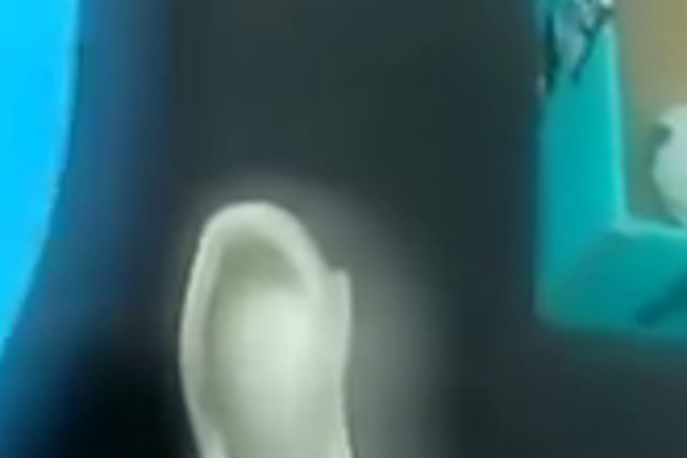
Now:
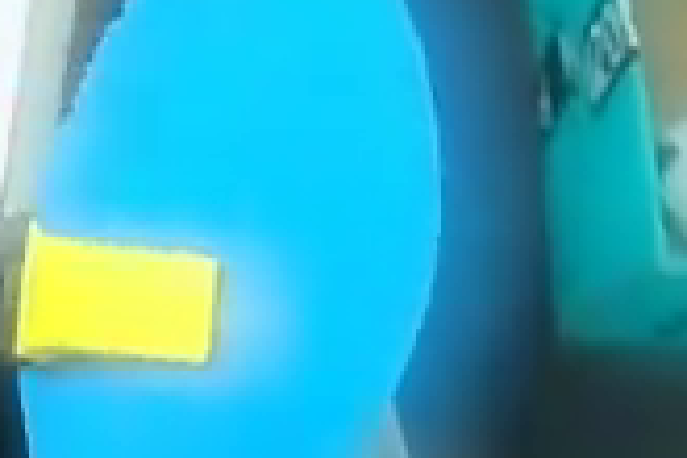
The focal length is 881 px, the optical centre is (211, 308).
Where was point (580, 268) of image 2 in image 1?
[555, 244]
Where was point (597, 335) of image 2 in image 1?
[574, 319]
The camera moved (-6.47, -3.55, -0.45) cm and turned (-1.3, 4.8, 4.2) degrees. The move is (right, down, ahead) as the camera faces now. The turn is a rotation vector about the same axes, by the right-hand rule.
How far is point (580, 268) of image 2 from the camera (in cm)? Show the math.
Same point in image 1: (555, 244)
Lens distortion: too large to triangulate
Depth ≈ 46.7 cm
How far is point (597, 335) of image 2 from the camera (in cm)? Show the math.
Same point in image 1: (574, 319)
Lens distortion: too large to triangulate
Depth ≈ 49.4 cm
